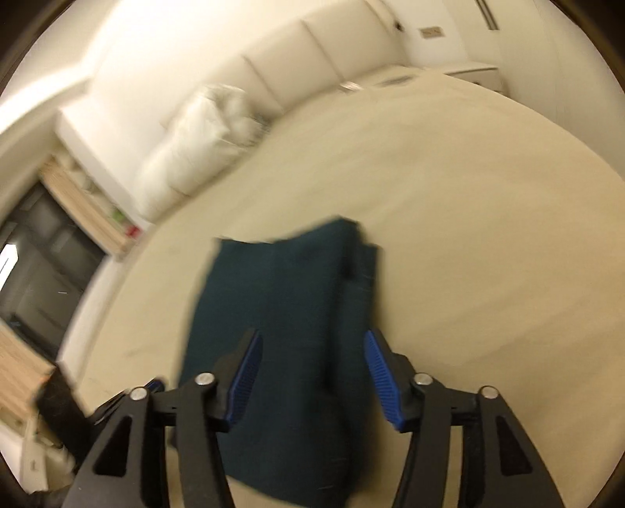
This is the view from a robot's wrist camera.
Prompt: What's the depth of pixel [121, 225] in this frame? Use inches. Tell me briefly.
Response: It's about 81.1 inches away.

Prompt: depth of pixel [258, 191]
Use inches. Tell me briefly.
Response: Roughly 23.4 inches from the viewpoint.

Prompt: What is the distance between the camera and pixel [384, 77]? Use inches. Tell me briefly.
Response: Roughly 35.1 inches.

